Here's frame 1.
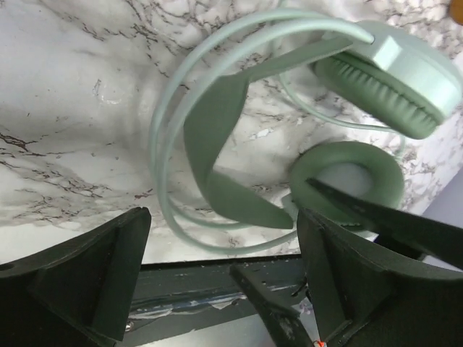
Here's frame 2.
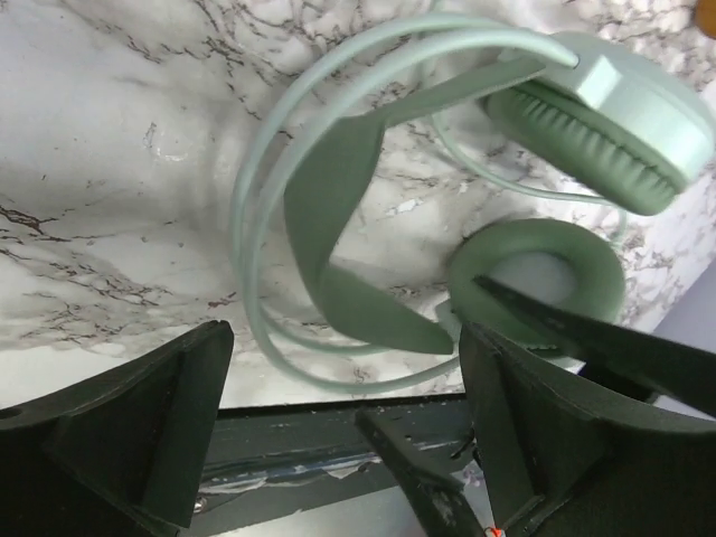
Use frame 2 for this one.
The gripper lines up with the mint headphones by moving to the right.
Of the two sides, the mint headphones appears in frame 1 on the right.
